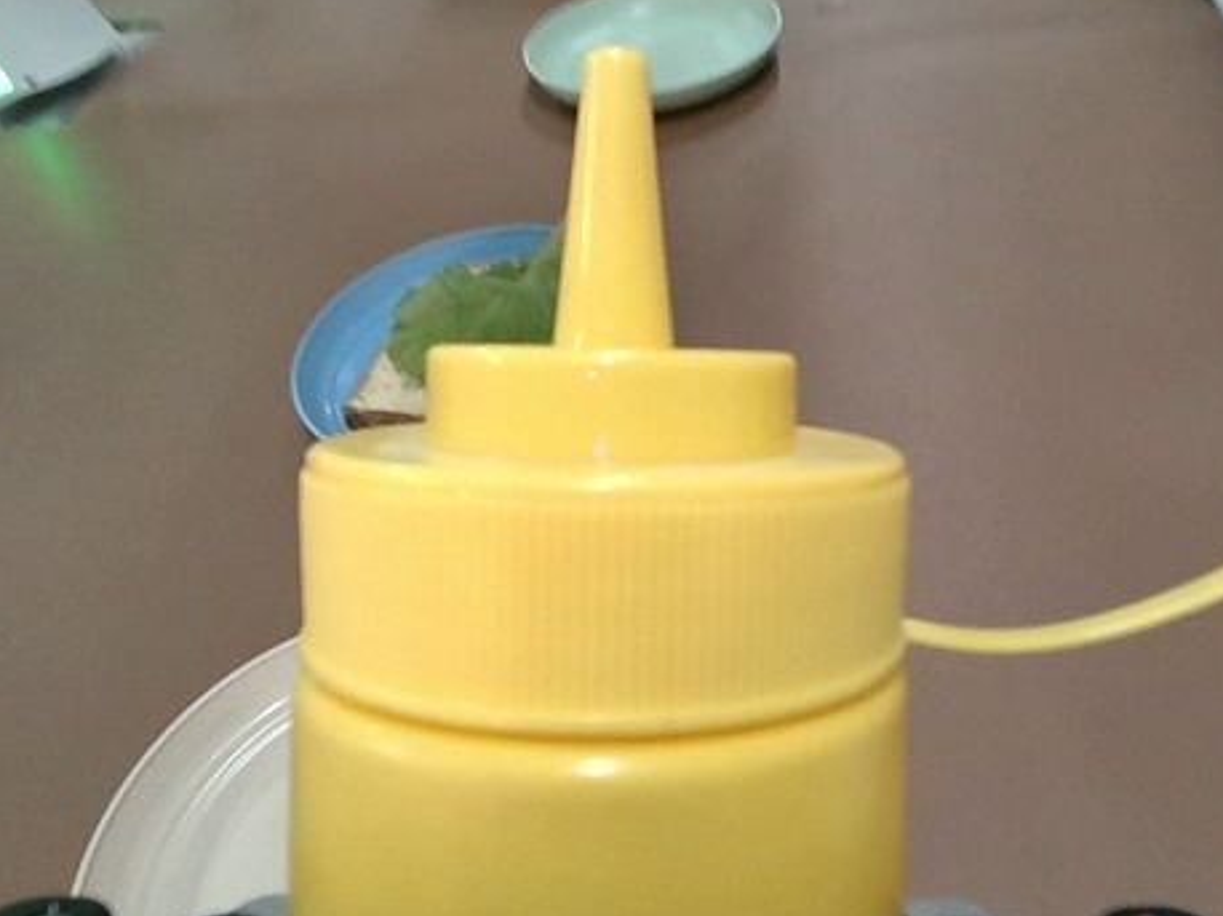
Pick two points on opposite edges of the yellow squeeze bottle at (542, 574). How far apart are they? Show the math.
Physical size: about 5.6 cm
Endpoints: (302, 571), (903, 579)
Apparent size = sqrt((903 - 302)^2 + (579 - 571)^2) = 601 px
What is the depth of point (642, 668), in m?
0.08
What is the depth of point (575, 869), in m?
0.08
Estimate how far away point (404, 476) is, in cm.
8.5
